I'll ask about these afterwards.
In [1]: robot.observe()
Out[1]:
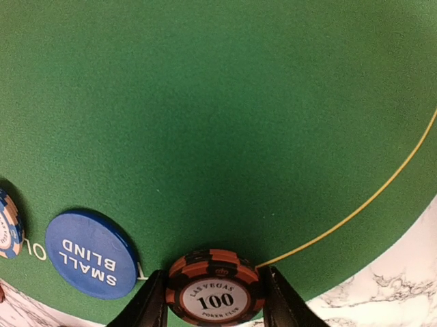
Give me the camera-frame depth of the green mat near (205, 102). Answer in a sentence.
It's roughly 78 millimetres from the lens.
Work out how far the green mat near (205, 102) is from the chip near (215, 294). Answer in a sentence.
My estimate is 72 millimetres.
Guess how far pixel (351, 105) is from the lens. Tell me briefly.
Looks like 78 millimetres.
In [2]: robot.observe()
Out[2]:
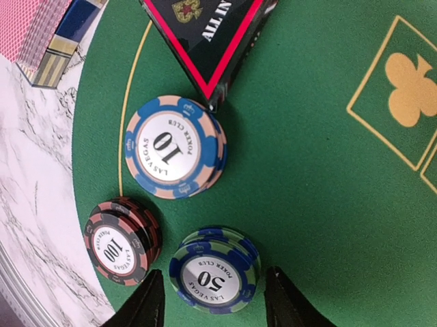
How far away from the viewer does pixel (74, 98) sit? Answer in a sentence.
It's 118 millimetres away.
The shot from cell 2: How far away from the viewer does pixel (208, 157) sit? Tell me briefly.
83 millimetres or so.
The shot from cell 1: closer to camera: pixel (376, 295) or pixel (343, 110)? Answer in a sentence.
Pixel (343, 110) is the nearer one.
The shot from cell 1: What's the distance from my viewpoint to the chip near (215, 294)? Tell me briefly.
About 82 millimetres.
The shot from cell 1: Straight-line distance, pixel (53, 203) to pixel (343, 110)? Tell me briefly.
Best guess: 127 millimetres.
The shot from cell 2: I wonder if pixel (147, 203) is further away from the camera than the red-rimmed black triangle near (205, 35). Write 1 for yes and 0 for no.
1
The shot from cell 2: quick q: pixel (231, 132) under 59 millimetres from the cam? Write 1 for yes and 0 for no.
0
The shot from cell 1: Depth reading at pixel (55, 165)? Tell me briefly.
Around 84 millimetres.
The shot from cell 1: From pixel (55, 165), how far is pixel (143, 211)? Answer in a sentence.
The distance is about 43 millimetres.
